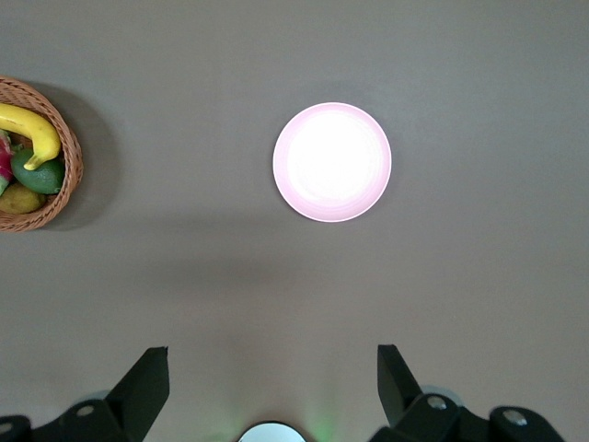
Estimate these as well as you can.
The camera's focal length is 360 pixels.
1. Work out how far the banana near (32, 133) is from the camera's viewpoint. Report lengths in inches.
21.8 inches
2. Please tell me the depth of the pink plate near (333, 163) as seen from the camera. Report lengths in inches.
24.0 inches
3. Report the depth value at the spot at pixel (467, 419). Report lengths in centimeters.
10.2 centimeters
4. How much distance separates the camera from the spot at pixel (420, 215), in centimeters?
63.2 centimeters
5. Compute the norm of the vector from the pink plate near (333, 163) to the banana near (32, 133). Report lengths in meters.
0.483 meters
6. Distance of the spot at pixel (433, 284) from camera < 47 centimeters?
No
